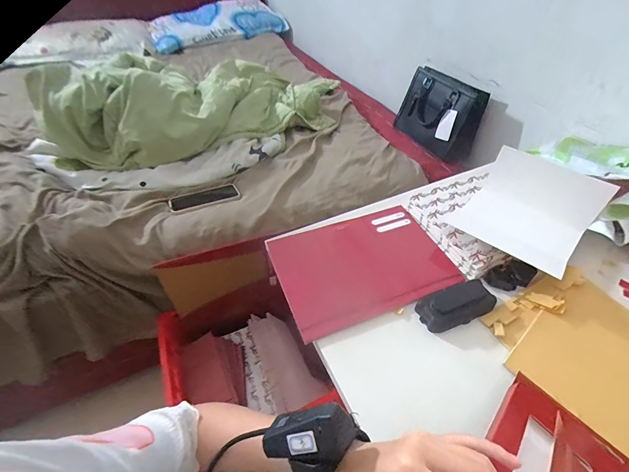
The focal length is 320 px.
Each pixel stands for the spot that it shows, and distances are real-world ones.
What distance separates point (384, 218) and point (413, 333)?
22.0 cm

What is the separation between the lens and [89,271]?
0.649 m

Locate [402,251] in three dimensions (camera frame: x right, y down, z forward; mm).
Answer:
(152, 27, 541)

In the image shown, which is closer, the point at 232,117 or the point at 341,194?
the point at 341,194

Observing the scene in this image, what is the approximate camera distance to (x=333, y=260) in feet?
1.659

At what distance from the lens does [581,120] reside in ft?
2.328

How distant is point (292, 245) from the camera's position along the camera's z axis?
0.510 m

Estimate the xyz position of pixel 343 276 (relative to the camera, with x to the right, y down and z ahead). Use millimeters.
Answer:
(46, 64, 494)

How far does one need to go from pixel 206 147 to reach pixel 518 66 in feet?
2.782

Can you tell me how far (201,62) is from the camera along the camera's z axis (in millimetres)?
1607

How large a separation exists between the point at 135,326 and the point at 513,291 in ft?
2.531

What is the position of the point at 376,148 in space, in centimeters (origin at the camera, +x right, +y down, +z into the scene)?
(18.5, -25.8, 93.9)

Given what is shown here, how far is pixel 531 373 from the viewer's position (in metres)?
0.372

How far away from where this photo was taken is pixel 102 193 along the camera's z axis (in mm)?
815

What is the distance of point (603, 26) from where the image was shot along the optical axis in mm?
639

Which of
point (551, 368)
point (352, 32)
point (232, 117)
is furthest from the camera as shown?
point (352, 32)

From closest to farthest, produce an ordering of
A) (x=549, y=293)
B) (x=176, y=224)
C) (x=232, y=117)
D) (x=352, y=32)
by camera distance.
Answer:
(x=549, y=293) → (x=176, y=224) → (x=232, y=117) → (x=352, y=32)

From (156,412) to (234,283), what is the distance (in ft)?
1.479

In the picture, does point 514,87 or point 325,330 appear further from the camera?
point 514,87

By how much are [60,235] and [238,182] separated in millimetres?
396

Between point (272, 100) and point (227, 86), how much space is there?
15.5 cm

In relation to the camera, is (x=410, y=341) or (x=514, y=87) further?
(x=514, y=87)

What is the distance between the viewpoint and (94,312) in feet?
2.248
